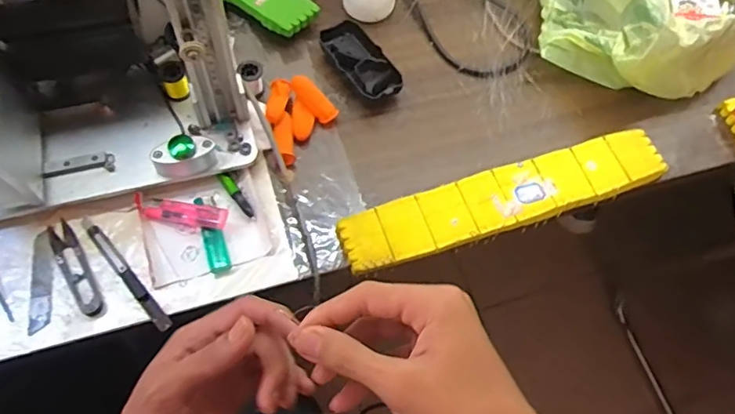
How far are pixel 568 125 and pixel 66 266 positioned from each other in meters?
0.53

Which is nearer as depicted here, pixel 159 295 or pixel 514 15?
pixel 159 295

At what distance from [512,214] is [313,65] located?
287 mm

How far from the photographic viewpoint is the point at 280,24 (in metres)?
0.64

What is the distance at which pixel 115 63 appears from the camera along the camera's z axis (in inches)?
22.37

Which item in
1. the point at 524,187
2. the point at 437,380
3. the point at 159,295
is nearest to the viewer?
the point at 437,380

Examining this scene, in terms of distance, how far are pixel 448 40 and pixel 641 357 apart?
879mm

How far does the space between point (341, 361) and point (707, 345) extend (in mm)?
1105

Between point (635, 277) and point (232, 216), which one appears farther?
point (635, 277)

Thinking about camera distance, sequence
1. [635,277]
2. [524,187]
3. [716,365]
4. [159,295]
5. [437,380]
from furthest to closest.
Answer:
[635,277]
[716,365]
[524,187]
[159,295]
[437,380]

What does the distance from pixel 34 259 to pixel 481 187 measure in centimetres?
42.7

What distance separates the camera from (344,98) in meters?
0.63

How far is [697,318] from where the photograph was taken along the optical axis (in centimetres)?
113.0

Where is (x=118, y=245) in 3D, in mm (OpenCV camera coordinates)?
(-233, 36, 524)

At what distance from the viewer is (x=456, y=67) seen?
65.0 centimetres

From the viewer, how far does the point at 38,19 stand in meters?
0.48

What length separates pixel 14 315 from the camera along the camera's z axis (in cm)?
48.8

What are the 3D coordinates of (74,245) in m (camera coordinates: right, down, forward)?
(-0.274, 0.036, 0.522)

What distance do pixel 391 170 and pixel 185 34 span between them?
24.1 centimetres

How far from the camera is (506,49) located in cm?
65.7

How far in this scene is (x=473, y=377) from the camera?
10.25 inches

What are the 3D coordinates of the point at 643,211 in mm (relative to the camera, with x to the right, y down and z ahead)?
(603, 9, 1219)
